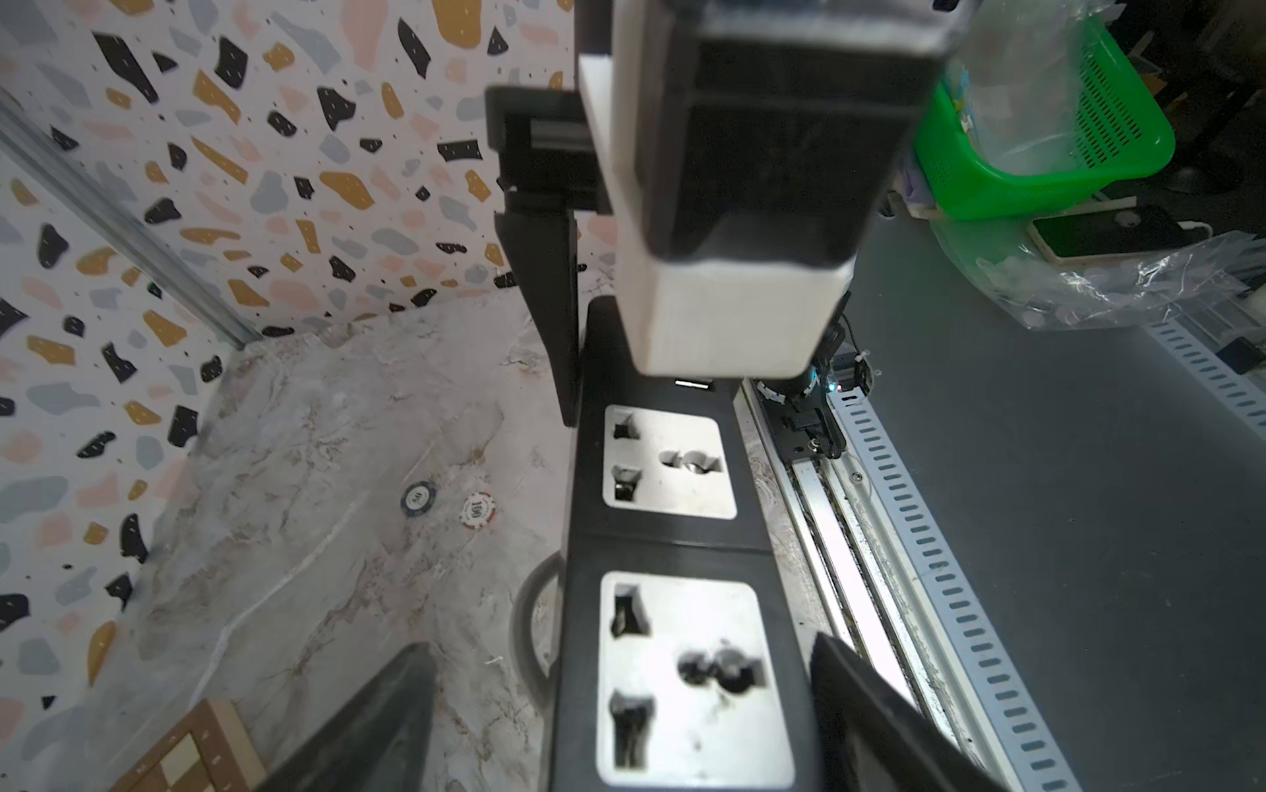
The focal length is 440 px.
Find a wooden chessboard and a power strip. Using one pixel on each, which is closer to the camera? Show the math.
Wooden chessboard: pixel (204, 757), depth: about 37.8 cm
Power strip: pixel (692, 727), depth: about 7.1 cm
Depths: 7.1 < 37.8
Answer: power strip
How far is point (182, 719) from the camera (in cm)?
42.2
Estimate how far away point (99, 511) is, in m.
0.498
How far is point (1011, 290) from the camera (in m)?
0.566
